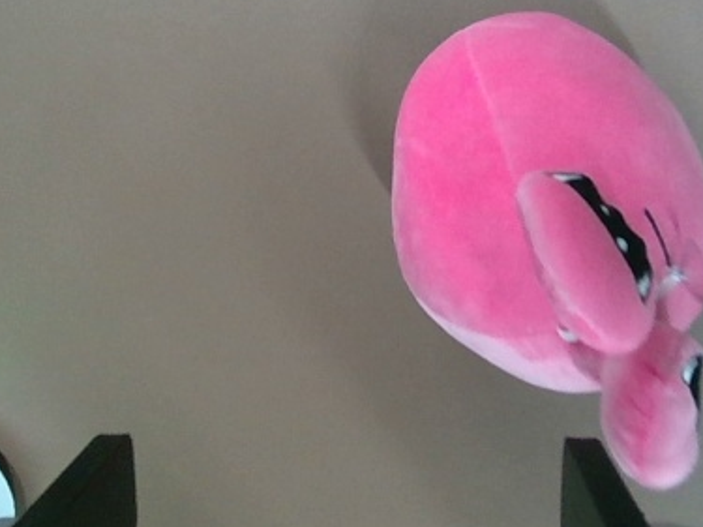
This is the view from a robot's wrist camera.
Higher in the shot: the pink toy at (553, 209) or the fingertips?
the pink toy at (553, 209)
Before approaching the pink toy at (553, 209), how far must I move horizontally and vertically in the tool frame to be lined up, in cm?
right: 5.9 and up: 5.6
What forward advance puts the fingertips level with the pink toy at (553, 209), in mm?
67
